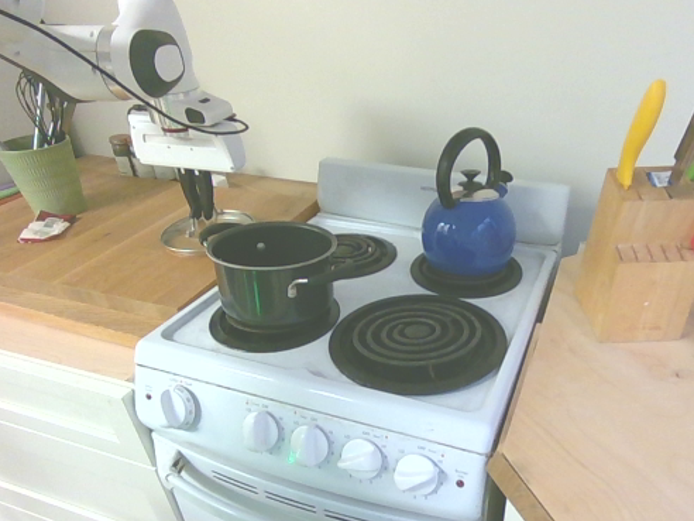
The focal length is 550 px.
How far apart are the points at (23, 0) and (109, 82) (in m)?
0.210
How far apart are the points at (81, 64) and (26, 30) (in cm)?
18.2
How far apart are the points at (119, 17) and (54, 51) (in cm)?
9.4
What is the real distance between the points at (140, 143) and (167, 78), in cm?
20.1
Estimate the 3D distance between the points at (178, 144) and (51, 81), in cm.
19.2
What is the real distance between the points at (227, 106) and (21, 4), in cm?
35.4
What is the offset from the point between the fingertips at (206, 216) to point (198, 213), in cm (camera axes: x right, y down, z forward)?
-1.0, -0.3, -1.2
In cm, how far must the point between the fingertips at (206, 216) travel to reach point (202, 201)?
3.8
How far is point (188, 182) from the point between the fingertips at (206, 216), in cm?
6.8
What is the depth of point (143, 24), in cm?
74.2
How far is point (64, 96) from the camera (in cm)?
76.8
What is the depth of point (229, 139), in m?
0.871
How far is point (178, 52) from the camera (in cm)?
78.6
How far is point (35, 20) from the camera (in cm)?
55.7
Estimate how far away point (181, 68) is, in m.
0.793
